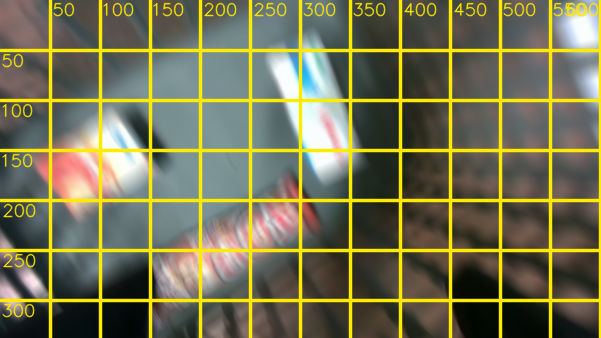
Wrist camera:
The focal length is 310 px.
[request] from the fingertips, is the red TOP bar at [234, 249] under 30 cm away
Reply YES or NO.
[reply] YES
